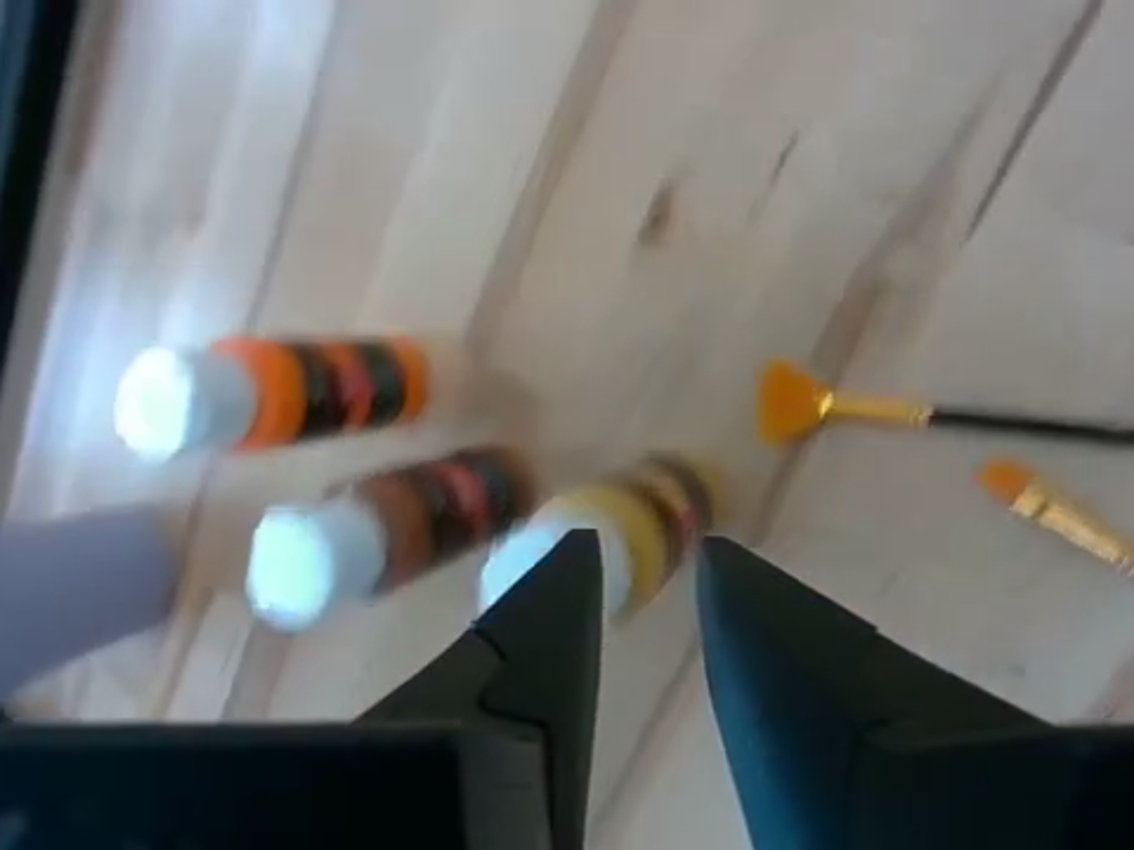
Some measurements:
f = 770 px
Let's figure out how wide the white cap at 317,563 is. 3.3 centimeters.
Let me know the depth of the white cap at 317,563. 17.9 centimeters.
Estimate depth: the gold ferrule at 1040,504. 20.5 centimeters.
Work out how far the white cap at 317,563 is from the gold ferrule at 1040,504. 18.8 centimeters.
